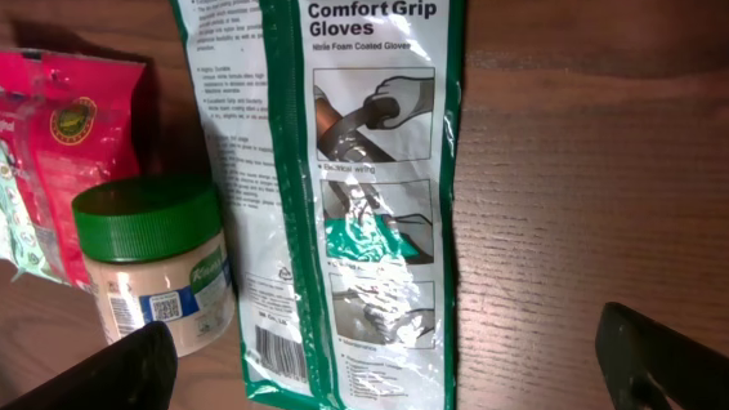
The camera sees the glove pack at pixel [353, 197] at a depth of 18.5 centimeters.
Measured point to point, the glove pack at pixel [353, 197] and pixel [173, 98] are 12.2 centimeters apart.
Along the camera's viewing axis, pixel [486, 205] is 18.4 centimeters out.
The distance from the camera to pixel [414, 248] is 18.9 centimeters.
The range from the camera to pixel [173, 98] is 22.9 centimeters.
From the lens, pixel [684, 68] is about 14.0 centimeters away.
